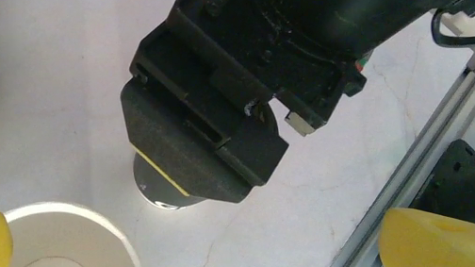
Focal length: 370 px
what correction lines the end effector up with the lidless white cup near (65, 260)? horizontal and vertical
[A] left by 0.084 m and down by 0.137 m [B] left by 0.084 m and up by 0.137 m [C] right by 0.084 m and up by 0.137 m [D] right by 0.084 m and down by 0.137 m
[A] left by 0.084 m and down by 0.137 m
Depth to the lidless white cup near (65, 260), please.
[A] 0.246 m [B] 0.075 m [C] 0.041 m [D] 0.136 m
[A] 0.246 m
